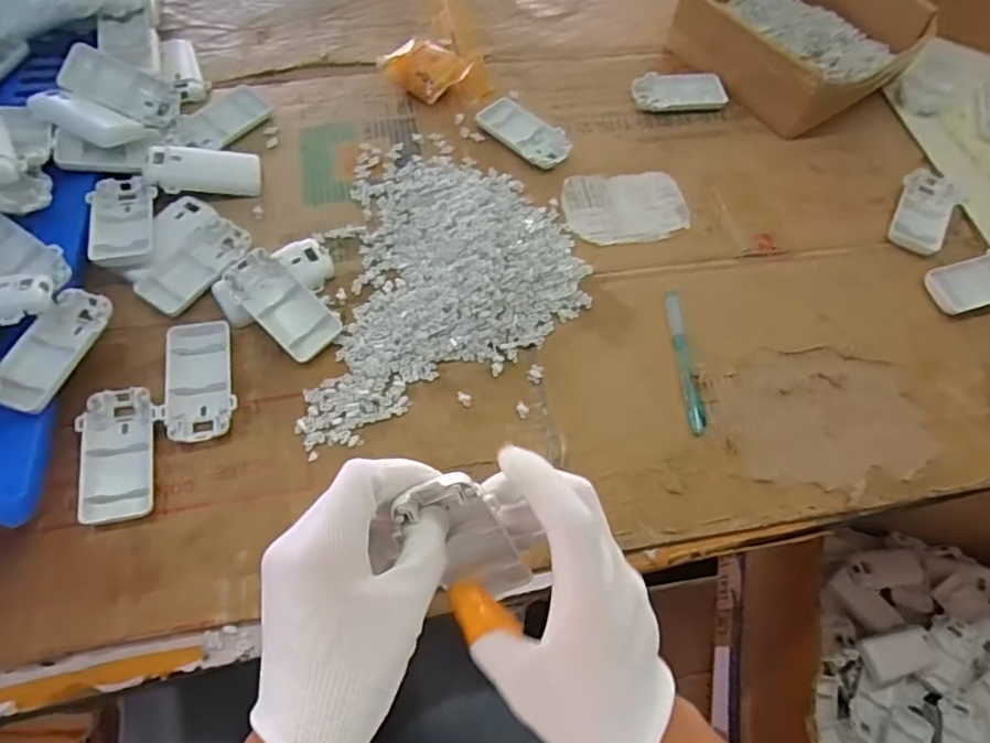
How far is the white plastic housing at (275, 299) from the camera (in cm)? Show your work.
Edges: (238, 262), (326, 347)
Actual size ≈ 9.8 cm
Size in pixels = √((326 - 238)² + (347 - 262)²) = 122 px
Focal length ≈ 630 px
Depth = focal length × actual size / size in pixels = 630 × 9.8 / 122 = 50.6 cm
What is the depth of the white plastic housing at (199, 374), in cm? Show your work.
Edges: (189, 323), (201, 442)
Actual size ≈ 9.1 cm
Size in pixels = √((201 - 189)² + (442 - 323)²) = 120 px
Depth = focal length × actual size / size in pixels = 630 × 9.1 / 120 = 47.8 cm
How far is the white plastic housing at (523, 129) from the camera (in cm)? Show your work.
Edges: (485, 106), (565, 160)
Actual size ≈ 9.5 cm
Size in pixels = √((565 - 485)² + (160 - 106)²) = 97 px
Depth = focal length × actual size / size in pixels = 630 × 9.5 / 97 = 61.7 cm
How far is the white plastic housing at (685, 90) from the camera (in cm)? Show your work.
Edges: (631, 92), (726, 92)
Actual size ≈ 10.1 cm
Size in pixels = 726 - 631 = 95 px
Depth = focal length × actual size / size in pixels = 630 × 10.1 / 95 = 67.0 cm
